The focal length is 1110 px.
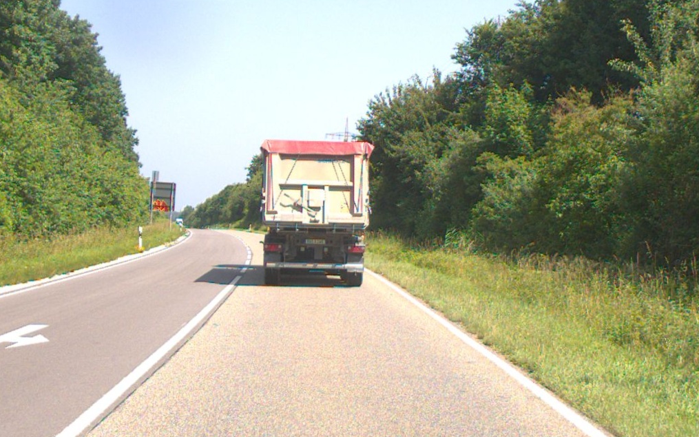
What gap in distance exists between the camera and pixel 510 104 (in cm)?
4851

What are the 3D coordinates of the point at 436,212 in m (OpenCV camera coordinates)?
(4.04, -0.28, 51.62)

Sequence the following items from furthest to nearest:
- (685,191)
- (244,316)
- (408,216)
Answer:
(408,216) → (685,191) → (244,316)

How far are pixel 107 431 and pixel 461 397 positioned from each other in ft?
11.3

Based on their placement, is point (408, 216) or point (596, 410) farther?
point (408, 216)

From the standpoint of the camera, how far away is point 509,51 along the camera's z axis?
60657mm

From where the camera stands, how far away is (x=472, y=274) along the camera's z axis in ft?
103

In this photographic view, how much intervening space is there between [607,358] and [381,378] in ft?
10.8

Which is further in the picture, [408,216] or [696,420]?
[408,216]

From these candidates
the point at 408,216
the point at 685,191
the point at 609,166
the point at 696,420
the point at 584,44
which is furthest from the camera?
the point at 408,216

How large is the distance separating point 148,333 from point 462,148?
34.4 metres

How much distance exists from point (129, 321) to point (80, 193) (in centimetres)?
4259

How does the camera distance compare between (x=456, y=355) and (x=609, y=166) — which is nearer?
(x=456, y=355)

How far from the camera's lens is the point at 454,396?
9.97m

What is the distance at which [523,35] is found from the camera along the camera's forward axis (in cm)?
5502

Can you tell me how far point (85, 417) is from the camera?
856 cm

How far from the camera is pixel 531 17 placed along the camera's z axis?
5512 cm

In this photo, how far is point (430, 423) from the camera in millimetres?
8726

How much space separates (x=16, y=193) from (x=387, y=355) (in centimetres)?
3063

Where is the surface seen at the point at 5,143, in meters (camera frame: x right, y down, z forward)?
(-12.85, -2.68, 41.40)

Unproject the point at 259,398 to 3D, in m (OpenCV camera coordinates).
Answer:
(-0.79, 1.51, 9.76)

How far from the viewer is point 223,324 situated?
1675cm

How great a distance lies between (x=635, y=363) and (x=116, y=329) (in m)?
7.06
